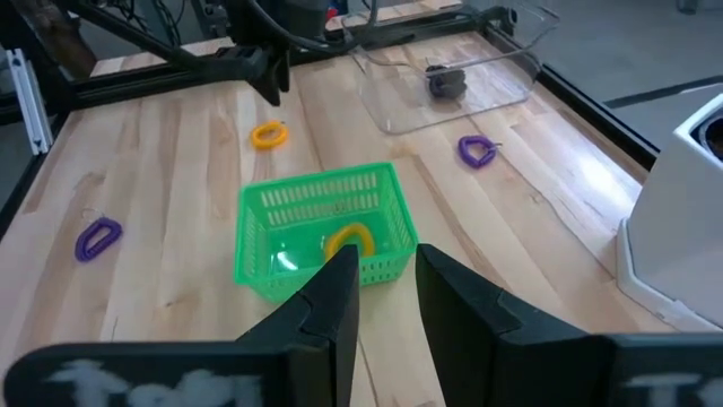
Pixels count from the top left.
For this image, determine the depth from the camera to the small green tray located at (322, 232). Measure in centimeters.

38.6 centimetres

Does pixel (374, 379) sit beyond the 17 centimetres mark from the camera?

yes

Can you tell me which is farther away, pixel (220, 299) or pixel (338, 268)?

pixel (220, 299)

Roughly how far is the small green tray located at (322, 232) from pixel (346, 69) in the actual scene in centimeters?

35.3 centimetres

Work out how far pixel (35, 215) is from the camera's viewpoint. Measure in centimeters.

43.8 centimetres

